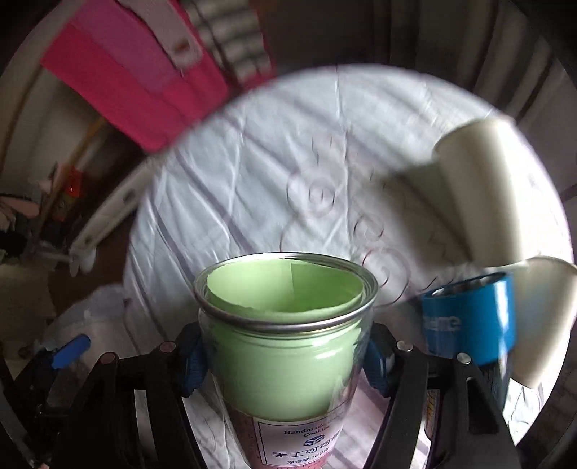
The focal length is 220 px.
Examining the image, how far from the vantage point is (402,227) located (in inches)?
6.39

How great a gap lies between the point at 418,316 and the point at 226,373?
0.148 metres

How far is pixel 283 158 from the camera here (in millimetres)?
202

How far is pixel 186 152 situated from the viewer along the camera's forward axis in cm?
24.4

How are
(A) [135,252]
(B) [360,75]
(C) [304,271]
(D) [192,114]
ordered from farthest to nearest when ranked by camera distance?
(D) [192,114]
(A) [135,252]
(B) [360,75]
(C) [304,271]

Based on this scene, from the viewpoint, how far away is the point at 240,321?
65 mm

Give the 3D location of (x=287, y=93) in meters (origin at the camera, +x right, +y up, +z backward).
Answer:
(0.004, 0.180, -0.217)

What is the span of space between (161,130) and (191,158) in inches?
31.62

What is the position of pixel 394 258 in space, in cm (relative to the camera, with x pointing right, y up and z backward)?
(8.7, -1.0, -16.1)

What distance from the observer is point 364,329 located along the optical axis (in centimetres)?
7.6

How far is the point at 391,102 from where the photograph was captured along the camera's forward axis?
0.180 metres

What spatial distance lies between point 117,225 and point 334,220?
1647 mm

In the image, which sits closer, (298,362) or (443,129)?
(298,362)

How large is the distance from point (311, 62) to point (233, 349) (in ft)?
4.625

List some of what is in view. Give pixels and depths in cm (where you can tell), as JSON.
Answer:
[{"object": "quilted round table", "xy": [252, 188], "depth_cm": 20.6}, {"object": "clear cookie jar cup", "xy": [285, 346]}]

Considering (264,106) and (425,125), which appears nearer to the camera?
(425,125)

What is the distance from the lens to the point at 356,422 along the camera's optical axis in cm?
14.3

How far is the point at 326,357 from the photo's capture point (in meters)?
0.066
